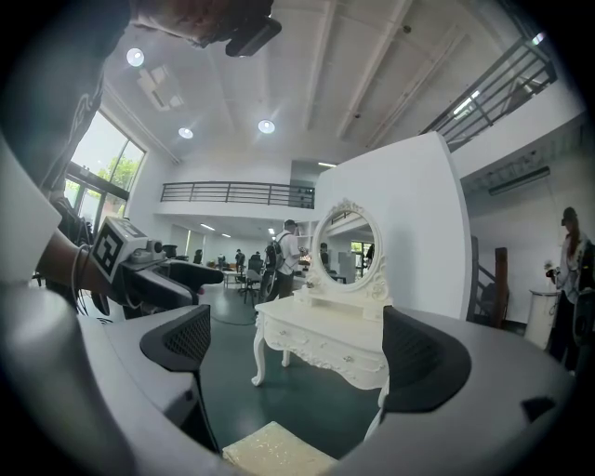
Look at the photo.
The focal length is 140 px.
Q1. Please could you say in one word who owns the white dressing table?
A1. Unknown

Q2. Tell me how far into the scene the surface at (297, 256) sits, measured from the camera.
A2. 7.2 feet

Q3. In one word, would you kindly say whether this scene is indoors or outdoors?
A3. Indoors

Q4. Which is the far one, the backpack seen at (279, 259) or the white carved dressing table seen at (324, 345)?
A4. the backpack

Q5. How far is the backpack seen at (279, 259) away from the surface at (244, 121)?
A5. 13.8 feet

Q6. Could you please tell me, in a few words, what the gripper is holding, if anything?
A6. Nothing, it's empty

